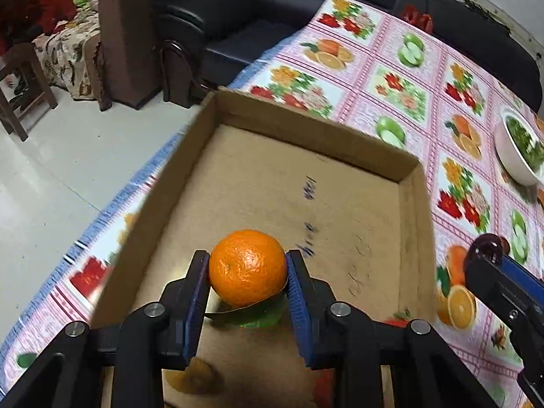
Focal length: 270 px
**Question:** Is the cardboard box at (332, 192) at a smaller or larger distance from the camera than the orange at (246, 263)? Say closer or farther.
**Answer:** Farther

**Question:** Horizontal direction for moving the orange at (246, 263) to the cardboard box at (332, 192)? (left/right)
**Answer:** Right

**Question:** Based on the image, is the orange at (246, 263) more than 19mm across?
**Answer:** Yep

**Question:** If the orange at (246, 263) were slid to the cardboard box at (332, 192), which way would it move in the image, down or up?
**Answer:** Up

